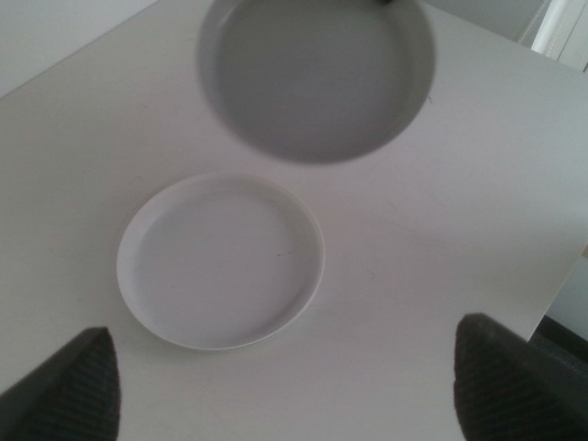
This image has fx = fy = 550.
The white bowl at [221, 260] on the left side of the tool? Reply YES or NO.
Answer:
YES
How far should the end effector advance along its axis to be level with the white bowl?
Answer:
around 37.2 cm
